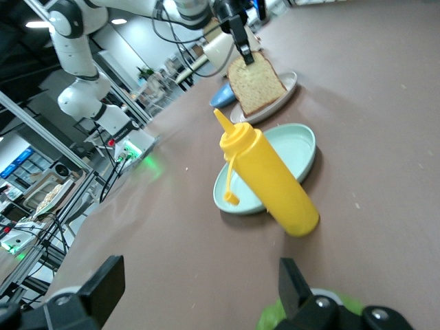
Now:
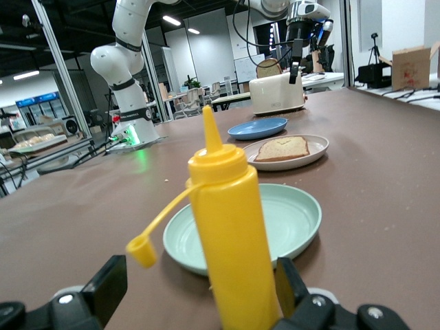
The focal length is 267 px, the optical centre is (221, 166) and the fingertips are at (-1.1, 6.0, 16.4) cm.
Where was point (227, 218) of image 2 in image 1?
[260, 164]
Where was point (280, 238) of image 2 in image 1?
[294, 163]
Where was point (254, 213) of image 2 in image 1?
[273, 154]
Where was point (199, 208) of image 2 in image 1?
[240, 169]
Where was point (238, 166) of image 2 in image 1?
[251, 132]
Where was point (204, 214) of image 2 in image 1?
[245, 171]
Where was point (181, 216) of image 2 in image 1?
[219, 183]
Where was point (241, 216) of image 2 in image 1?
[267, 159]
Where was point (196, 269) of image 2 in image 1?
[250, 210]
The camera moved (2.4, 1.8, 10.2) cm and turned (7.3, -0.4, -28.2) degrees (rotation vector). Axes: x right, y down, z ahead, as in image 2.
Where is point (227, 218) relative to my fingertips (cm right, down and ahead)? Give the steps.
In image 1: (260, 164)
Lens distortion: small
Without the rotation = (260, 164) rotated by (-7.3, 0.4, 28.2) degrees = (250, 216)
Parallax in x = 250 - 227 = 23 px
Pixels from centre = 250 - 221 = 29 px
Depth = (focal length * move right - pixels from centre * move ahead) / parallax = (267 * 2.4 - 29 * 10.2) / 23 = (640.8 - 295.8) / 23 = 345 / 23 = 15.0 cm
Right of the camera = (x - centre x) * depth / focal length = (227 - 221) * 15.0 / 267 = 0.3 cm
Down from the camera = (y - centre y) * depth / focal length = (218 - 166) * 15.0 / 267 = 2.9 cm
Offset = (right, down, depth) - fingertips = (0.3, 2.9, 15.0) - (-1.1, 6.0, 16.4) = (1.4, -3.1, -1.4) cm
Between the fingers? no
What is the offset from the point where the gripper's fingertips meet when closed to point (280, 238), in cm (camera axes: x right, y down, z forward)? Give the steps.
In image 1: (294, 163)
Lens distortion: small
Without the rotation = (294, 163) rotated by (-7.3, 0.4, 28.2) degrees = (281, 232)
Parallax in y = 232 - 238 = -6 px, too small to triangulate
Estimated depth ≈ 31.1 cm
Right of the camera = (x - centre x) * depth / focal length = (280 - 221) * 31.1 / 267 = 6.9 cm
Down from the camera = (y - centre y) * depth / focal length = (238 - 166) * 31.1 / 267 = 8.4 cm
Offset = (right, down, depth) - fingertips = (6.9, 8.4, 31.1) - (-1.1, 6.0, 16.4) = (8.0, 2.4, 14.7) cm
Between the fingers? no
